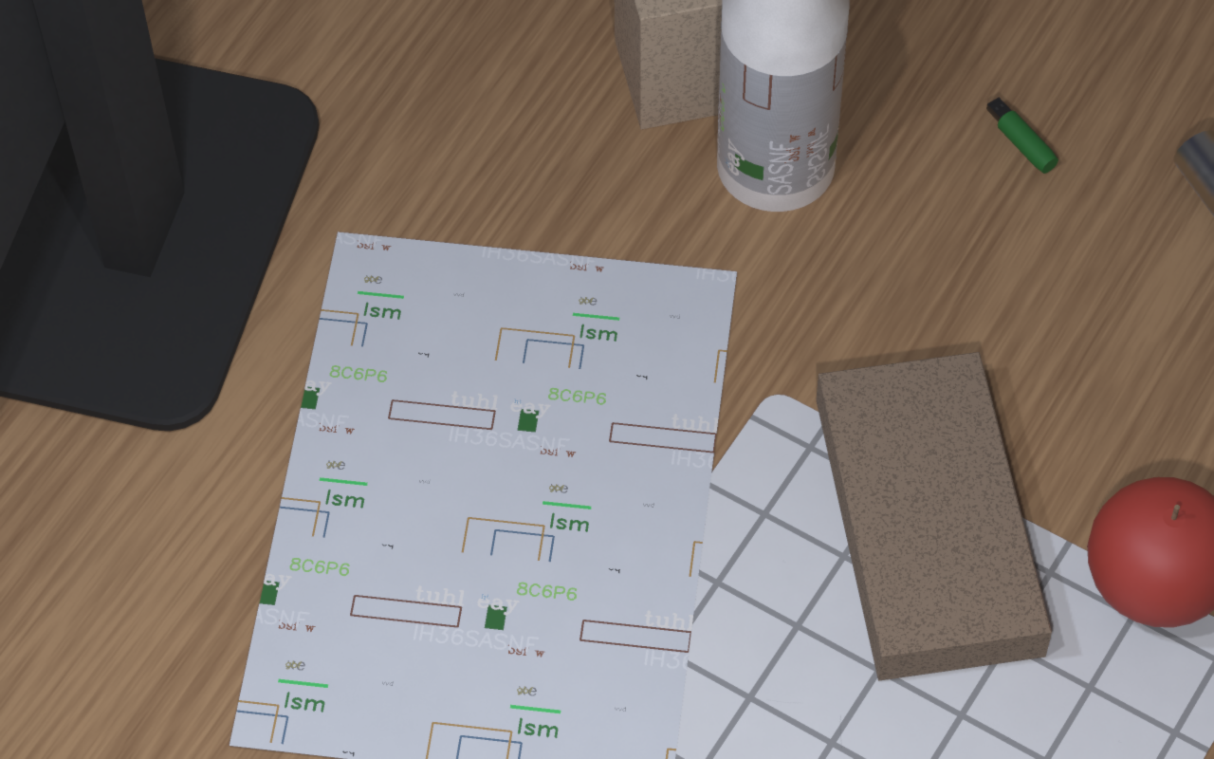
(1) Kindly provide the distance between the spot at (247,135) and the plug located at (1022,136).
Solution: 1.3 feet.
(2) What depth does the camera see the plug located at (1022,136) at?
Solution: 5.3 feet.
(3) Less than 10 feet from the camera: is that where the box located at (931,517) is? True or false?
Solution: True.
(4) what depth is the spot at (1065,249) at
Solution: 5.2 feet.
